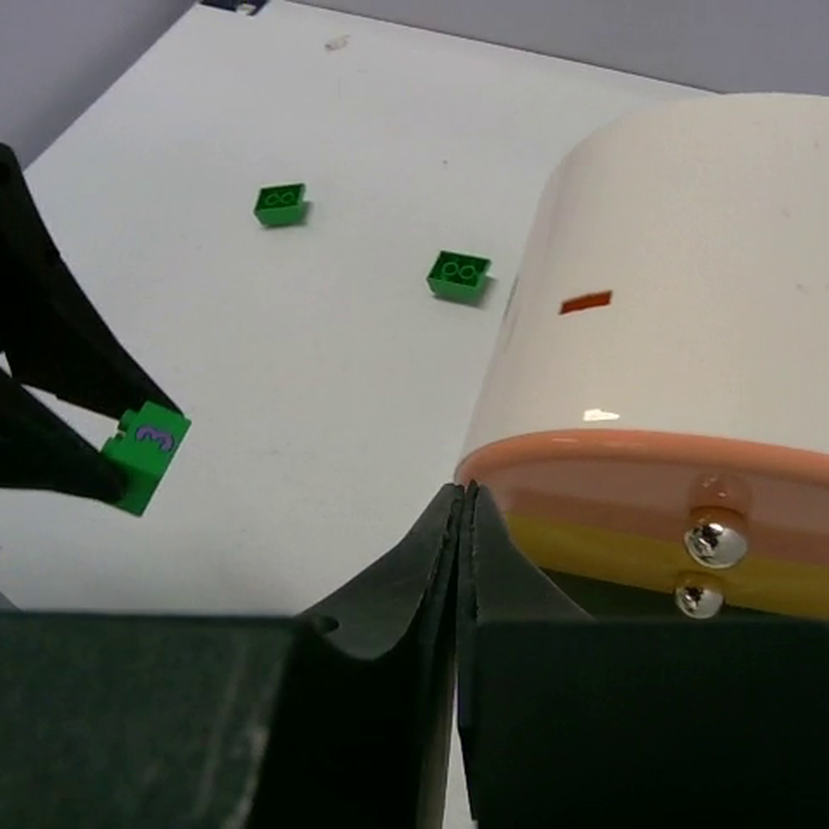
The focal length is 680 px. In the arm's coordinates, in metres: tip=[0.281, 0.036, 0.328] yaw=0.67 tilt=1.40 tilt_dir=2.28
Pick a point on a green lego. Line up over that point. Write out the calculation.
Green lego: at (147, 439)
Spot straight below the gripper: (583, 694)
Error right in the image ≈ -0.144 m
Error up in the image ≈ 0.062 m
Image right, in the arm's axes = (cos(yaw), sin(yaw)) = (cos(0.67), sin(0.67)) = (0.784, 0.621)
Image up, in the arm's axes = (-sin(yaw), cos(yaw)) = (-0.621, 0.784)
Move = error right × image right + error up × image up = -0.144 × (0.784, 0.621) + 0.062 × (-0.621, 0.784) = (-0.151, -0.041) m
Target = tip + move = (0.281, 0.036) + (-0.151, -0.041) = (0.130, -0.005) m
Length of the move = √((-0.151)² + (-0.041)²) = 0.156 m
Lined up before moving (within 0.02 m)? 0.156 ≥ 0.02, so no
